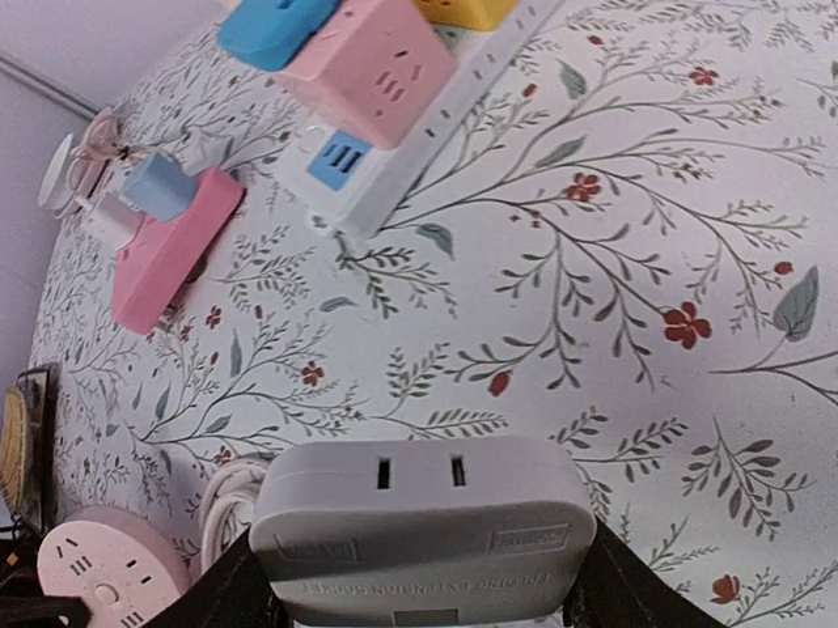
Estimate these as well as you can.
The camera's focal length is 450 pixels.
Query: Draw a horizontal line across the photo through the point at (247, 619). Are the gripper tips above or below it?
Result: above
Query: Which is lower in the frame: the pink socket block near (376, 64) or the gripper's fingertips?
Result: the gripper's fingertips
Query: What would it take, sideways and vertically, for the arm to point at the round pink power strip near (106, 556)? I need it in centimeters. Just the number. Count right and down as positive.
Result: (-17.7, 11.4)
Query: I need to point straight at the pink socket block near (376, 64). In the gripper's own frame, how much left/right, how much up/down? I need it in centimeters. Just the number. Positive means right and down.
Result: (-2.0, -10.9)
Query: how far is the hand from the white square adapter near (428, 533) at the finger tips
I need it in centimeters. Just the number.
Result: 3.1
